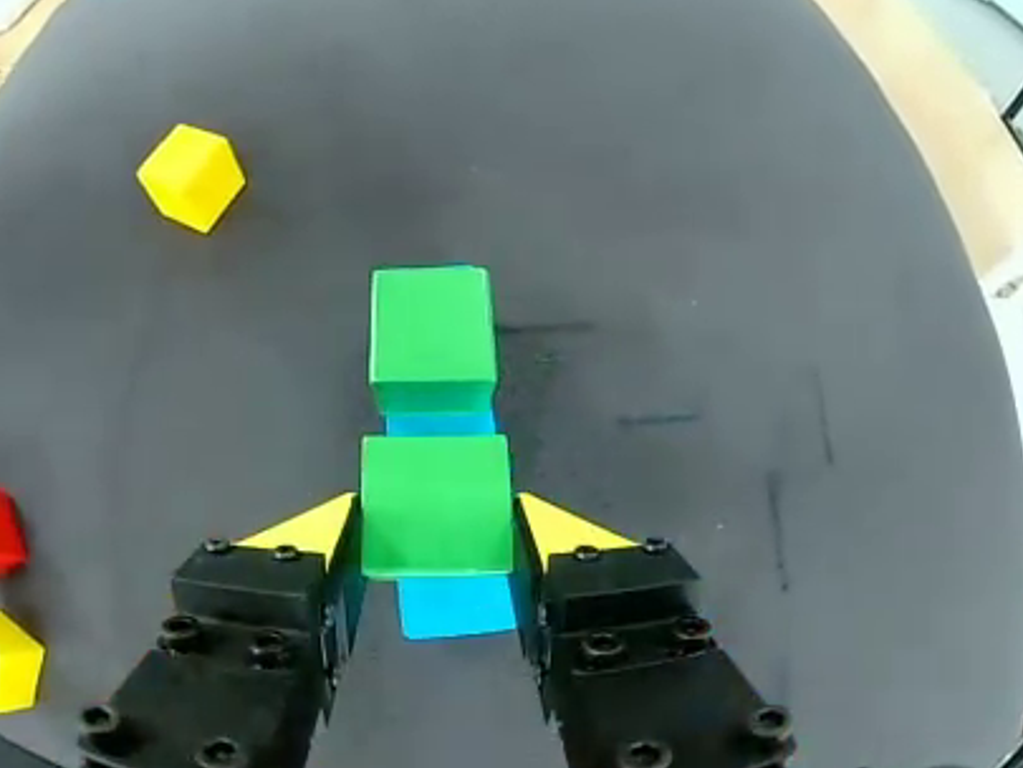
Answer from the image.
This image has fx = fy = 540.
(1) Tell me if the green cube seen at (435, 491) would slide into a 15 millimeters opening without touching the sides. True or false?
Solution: False
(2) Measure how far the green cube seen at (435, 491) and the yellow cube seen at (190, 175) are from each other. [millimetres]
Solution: 159 millimeters
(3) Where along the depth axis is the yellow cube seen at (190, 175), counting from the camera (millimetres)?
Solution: 187 millimeters
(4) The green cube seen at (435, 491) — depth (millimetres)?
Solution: 98 millimeters
